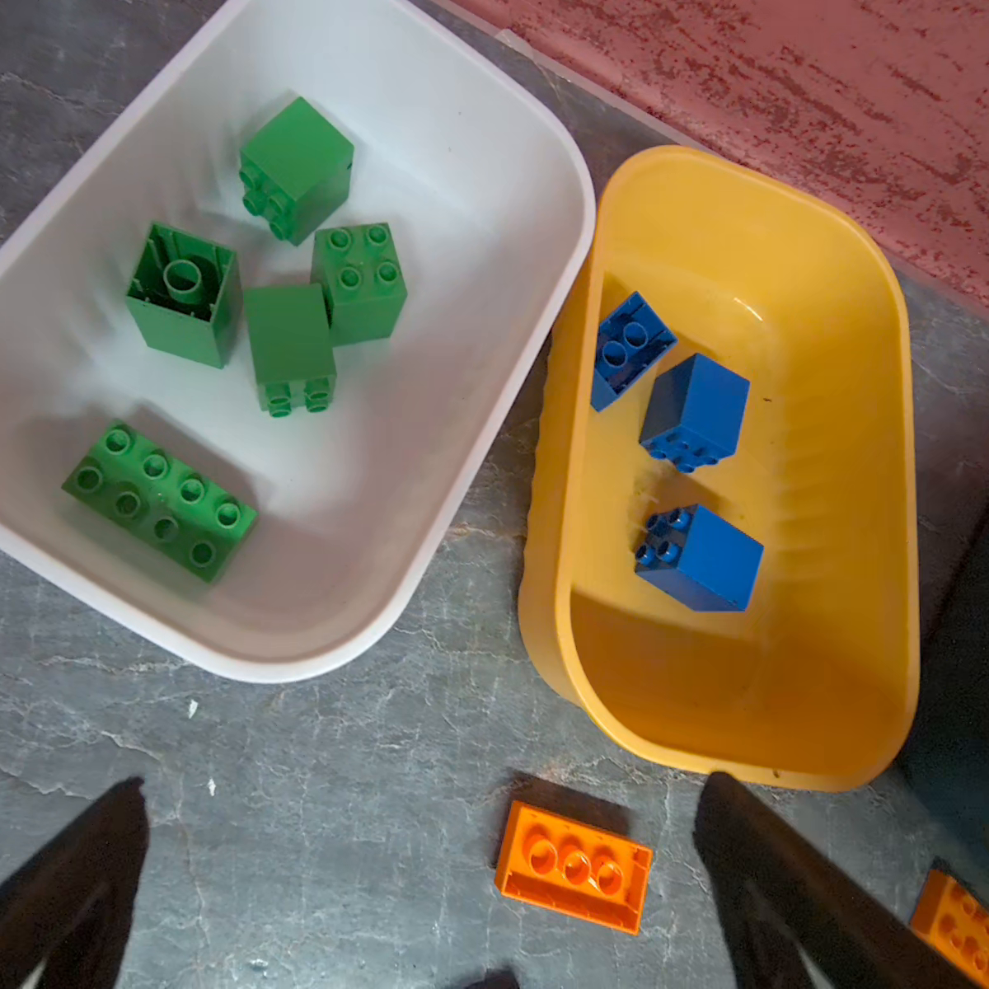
Q: If I tell someone standing where the camera is to look right of the blue brick at (700, 558) to find the eight-stud green brick at (128, 479), is that correct advice?
[a] yes
[b] no
A: [b] no
Q: A point further along the ray from the square green brick at (359, 276) past the eight-stud green brick at (128, 479) lies on which side of the eight-stud green brick at (128, 479), right or left?
[a] left
[b] right
A: [a] left
Q: If the arms must not cross, with one working from the image's left and the other from its right, which object goes to the right arm, the square green brick at (359, 276) or the blue brick at (700, 558)?
[a] the square green brick
[b] the blue brick
A: [b] the blue brick
